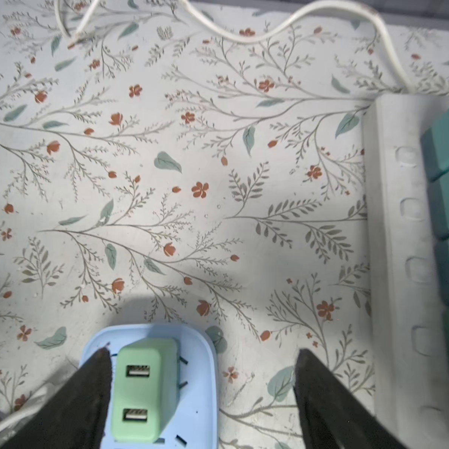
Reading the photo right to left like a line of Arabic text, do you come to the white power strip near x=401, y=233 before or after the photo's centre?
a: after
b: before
b
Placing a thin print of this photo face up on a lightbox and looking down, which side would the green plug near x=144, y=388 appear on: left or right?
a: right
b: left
b
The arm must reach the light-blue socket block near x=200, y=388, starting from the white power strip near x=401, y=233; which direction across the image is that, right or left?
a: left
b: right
a
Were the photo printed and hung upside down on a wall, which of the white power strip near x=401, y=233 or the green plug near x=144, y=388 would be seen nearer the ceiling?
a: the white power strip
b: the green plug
b
